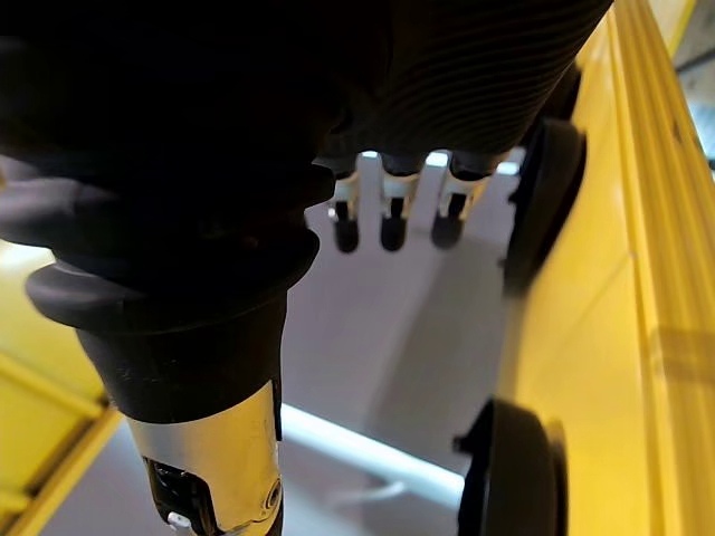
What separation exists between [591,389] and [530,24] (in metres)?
0.11

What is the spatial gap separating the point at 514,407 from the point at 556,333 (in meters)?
0.06

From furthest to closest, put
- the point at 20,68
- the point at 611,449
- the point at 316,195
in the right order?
the point at 611,449, the point at 316,195, the point at 20,68

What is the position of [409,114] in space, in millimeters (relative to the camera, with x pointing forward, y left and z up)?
(70, -12, 35)

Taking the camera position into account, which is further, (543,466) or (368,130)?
(543,466)

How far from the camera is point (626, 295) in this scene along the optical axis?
103mm

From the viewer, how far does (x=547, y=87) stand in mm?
68

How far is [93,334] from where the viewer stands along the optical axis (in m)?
0.05

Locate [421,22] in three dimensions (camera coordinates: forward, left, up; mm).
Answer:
(52, -11, 40)

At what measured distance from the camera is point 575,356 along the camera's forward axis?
0.13m

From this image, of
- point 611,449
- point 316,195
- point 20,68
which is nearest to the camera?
point 20,68

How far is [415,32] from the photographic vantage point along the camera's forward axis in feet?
0.17

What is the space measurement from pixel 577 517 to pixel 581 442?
21mm

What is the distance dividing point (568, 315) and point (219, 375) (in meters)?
0.15

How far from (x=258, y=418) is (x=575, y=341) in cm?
12.4

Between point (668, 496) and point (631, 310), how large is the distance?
2.12 inches

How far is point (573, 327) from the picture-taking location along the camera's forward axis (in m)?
0.14

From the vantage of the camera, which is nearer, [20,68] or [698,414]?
[20,68]

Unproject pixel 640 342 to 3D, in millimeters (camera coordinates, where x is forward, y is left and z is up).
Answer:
(122, -106, -22)

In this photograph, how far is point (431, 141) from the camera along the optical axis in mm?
77

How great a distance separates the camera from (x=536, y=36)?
2.20 inches

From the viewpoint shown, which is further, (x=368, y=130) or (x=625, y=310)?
(x=625, y=310)

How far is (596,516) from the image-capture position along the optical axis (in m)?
0.09
